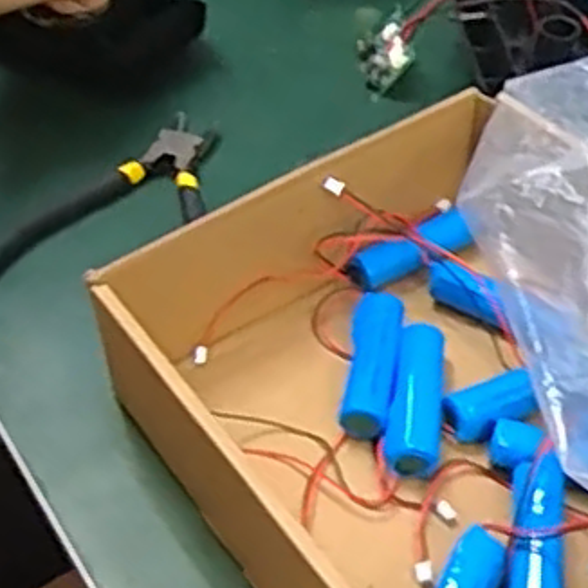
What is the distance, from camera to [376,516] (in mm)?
393

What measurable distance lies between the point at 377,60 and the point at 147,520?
311mm

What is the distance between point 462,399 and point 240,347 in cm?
10.2

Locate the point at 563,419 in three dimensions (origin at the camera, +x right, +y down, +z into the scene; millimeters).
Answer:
(79, 37, 310)

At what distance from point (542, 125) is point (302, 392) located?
14.9 cm

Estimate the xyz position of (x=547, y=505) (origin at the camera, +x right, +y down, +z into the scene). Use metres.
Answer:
(0.090, 0.076, 0.376)

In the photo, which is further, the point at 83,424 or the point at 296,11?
the point at 296,11

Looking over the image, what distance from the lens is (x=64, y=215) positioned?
0.521 m

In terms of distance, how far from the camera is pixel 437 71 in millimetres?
605

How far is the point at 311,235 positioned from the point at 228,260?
42 millimetres

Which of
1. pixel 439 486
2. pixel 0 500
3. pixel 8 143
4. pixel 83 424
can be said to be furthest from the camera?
pixel 0 500

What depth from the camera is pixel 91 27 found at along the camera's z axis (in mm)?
584

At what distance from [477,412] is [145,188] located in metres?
0.222

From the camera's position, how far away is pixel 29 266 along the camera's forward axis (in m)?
0.502

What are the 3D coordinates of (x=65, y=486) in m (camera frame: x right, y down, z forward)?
(-0.092, 0.078, 0.421)

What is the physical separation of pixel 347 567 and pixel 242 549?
0.134 feet

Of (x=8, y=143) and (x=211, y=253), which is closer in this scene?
(x=211, y=253)

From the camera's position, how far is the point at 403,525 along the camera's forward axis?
15.37 inches

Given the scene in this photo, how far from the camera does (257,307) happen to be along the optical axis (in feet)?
1.510

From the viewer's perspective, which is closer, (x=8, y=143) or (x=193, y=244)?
(x=193, y=244)

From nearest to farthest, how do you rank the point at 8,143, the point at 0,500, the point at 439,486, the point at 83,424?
1. the point at 439,486
2. the point at 83,424
3. the point at 8,143
4. the point at 0,500

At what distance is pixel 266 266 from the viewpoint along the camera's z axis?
45.1 cm

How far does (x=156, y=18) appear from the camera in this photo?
0.593 meters
